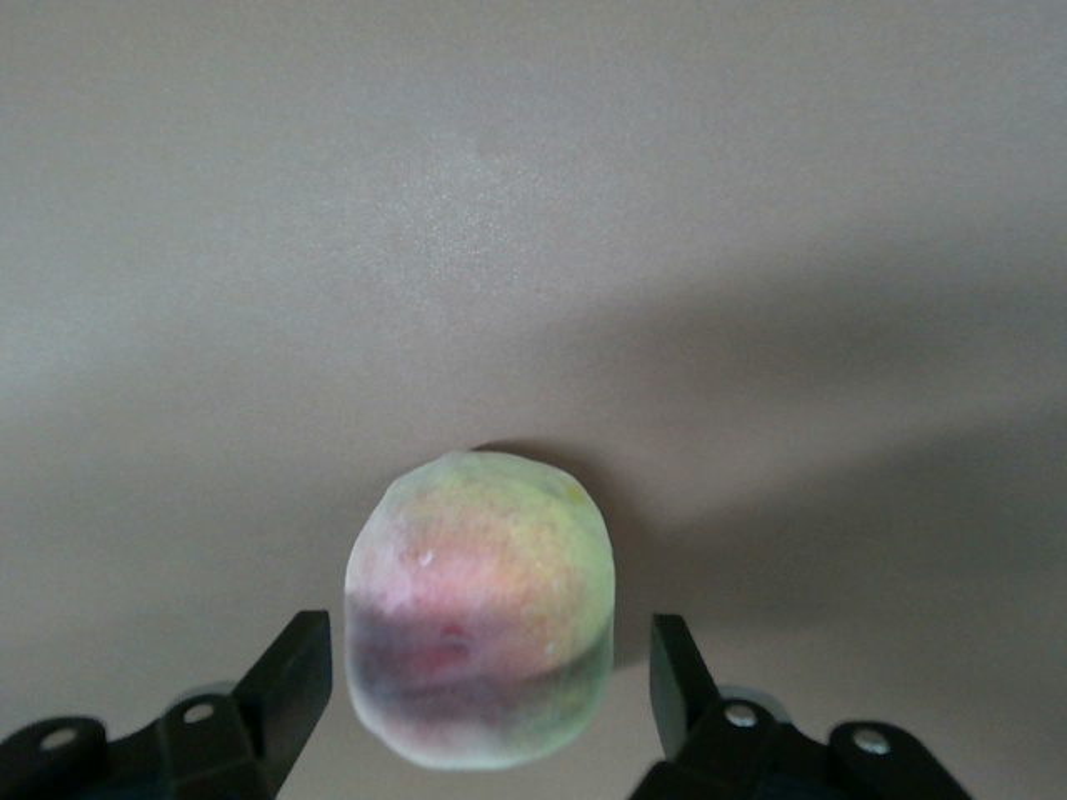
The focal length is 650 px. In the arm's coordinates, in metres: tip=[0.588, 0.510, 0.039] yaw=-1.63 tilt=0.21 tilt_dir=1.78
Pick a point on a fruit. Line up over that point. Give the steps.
Fruit: at (480, 634)
Where the gripper would land: (495, 637)
Offset right in the picture ≈ 0.001 m
Offset up in the picture ≈ 0.012 m
Picture right, in the arm's axes = (cos(yaw), sin(yaw)) = (cos(-1.63), sin(-1.63)) = (-0.059, -0.998)
Picture up, in the arm's axes = (-sin(yaw), cos(yaw)) = (0.998, -0.059)
Move = offset right × picture right + offset up × picture up = 0.001 × (-0.059, -0.998) + 0.012 × (0.998, -0.059) = (0.012, -0.002) m
New position = tip + move = (0.588, 0.510) + (0.012, -0.002) = (0.600, 0.508) m
Distance to move = √(0.012² + (-0.002)²) = 0.012 m
Lined up before moving (within 0.02 m)? 0.012 < 0.02, so yes
